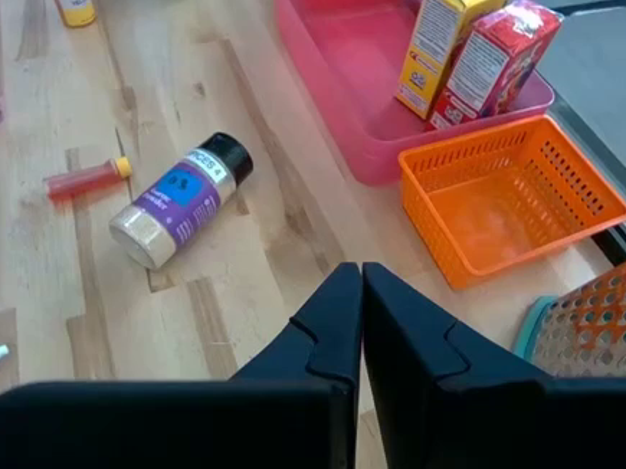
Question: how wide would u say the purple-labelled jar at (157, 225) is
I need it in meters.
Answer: 0.046

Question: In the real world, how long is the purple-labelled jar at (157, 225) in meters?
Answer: 0.115

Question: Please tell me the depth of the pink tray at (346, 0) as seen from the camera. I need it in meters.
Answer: 0.535

